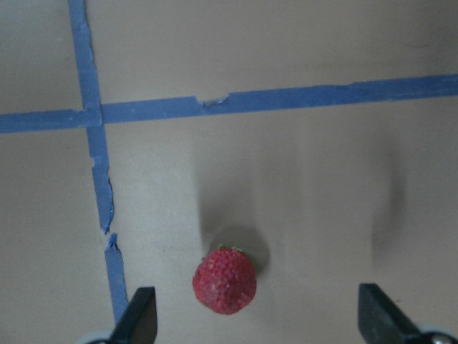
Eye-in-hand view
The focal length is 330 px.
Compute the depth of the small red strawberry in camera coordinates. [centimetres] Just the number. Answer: 15.4
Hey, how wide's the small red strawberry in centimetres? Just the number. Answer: 3.0
